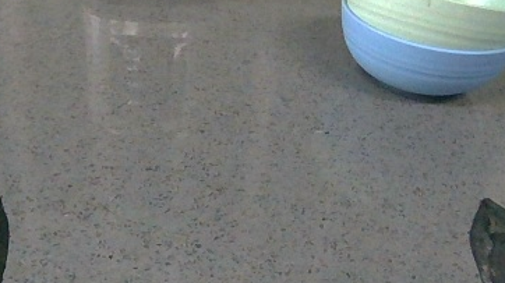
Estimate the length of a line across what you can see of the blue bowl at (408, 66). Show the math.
True size: about 10.8 cm
Opposite edges: (345, 37), (502, 69)
Size in the image = sqrt((502 - 345)^2 + (69 - 37)^2) = 160 px
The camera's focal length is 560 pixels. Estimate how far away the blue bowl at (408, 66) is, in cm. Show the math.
Depth = focal length * true size / size in the image = 560 * 10.8 / 160 = 37.8 cm
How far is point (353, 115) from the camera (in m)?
0.39
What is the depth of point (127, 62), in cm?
45.0
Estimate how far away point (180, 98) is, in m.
0.41
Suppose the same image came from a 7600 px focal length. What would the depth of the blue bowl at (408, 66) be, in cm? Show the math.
Depth = focal length * true size / size in the image = 7600 * 10.8 / 160 = 513.0 cm
